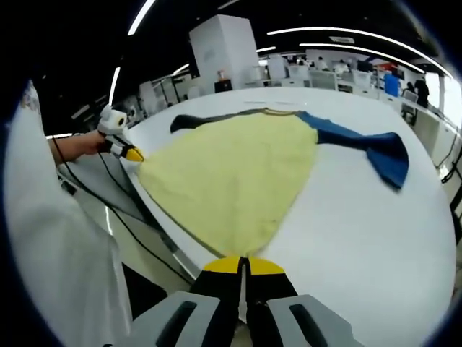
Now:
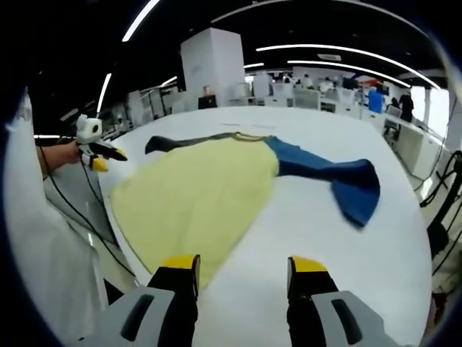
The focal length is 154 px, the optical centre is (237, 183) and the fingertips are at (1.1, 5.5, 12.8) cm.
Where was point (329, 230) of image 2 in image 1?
[373, 190]
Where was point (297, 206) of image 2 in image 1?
[341, 169]
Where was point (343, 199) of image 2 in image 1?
[379, 165]
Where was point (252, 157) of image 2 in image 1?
[289, 128]
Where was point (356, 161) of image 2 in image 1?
[385, 134]
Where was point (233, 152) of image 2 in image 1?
[266, 125]
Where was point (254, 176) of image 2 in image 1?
[295, 145]
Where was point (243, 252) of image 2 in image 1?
[299, 213]
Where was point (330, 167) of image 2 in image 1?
[364, 137]
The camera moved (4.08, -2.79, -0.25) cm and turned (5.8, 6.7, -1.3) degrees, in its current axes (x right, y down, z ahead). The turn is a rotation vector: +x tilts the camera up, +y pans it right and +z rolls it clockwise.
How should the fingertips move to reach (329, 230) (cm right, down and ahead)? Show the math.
Match in image 1: (373, 190)
Lens distortion: too large to triangulate
Depth ≈ 14.9 cm
Right of the camera ≈ 10.6 cm
Down from the camera ≈ 5.4 cm
From the fingertips = (right, down, depth) - fingertips = (10.6, 5.4, 14.9) - (1.1, 5.5, 12.8) = (9.5, -0.1, 2.1) cm
If I closed now, would that point be between the fingertips? no
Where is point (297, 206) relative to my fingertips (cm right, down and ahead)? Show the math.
Match in image 1: (341, 169)
Lens distortion: too large to triangulate
Depth ≈ 19.5 cm
Right of the camera ≈ 8.0 cm
Down from the camera ≈ 3.1 cm
From the fingertips = (right, down, depth) - fingertips = (8.0, 3.1, 19.5) - (1.1, 5.5, 12.8) = (6.9, -2.4, 6.7) cm
If I closed now, would that point be between the fingertips? no
